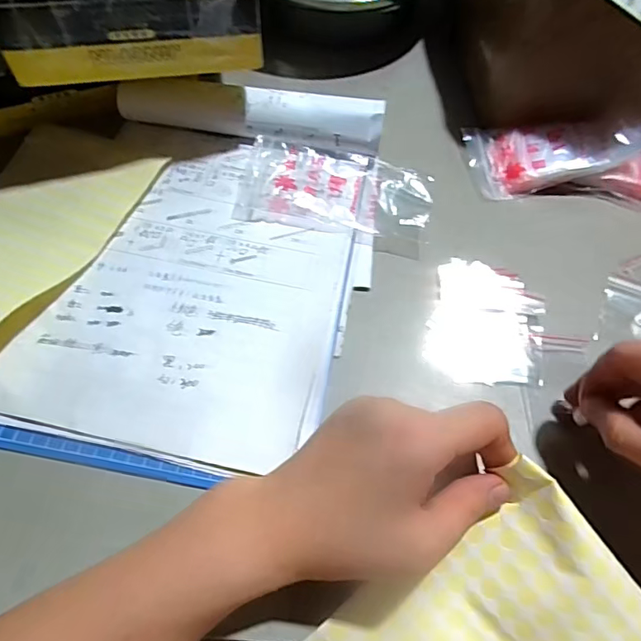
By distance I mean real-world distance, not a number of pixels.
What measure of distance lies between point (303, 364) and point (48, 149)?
0.279 m

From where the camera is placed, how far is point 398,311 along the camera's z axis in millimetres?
362

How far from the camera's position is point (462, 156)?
43.9 centimetres

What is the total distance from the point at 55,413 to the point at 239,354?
0.379 ft

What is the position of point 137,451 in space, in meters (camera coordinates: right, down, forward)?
(-0.108, 0.077, 0.296)

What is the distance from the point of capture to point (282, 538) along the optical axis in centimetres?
22.1

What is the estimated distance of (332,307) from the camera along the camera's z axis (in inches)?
13.83

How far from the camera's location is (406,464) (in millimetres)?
218

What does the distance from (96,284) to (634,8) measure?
1.382ft

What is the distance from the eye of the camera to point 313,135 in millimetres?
406

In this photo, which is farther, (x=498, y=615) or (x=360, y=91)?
(x=360, y=91)

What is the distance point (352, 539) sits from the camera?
0.708 ft

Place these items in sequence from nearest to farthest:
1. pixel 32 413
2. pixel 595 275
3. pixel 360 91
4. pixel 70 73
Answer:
pixel 32 413
pixel 70 73
pixel 595 275
pixel 360 91

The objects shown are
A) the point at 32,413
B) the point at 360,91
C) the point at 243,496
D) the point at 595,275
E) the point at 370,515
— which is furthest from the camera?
the point at 360,91

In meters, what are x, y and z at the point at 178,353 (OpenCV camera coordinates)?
(-0.093, 0.022, 0.329)

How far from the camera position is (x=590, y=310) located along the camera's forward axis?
36.7 centimetres

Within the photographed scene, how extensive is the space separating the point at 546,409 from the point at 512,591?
0.117 meters

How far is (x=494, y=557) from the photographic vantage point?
26.1cm

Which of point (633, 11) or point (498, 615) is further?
point (633, 11)

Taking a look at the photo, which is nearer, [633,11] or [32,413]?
[32,413]

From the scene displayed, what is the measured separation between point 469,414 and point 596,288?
0.212m

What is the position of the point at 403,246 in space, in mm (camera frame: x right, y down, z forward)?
(64, -57, 387)

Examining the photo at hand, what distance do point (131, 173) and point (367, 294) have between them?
213mm
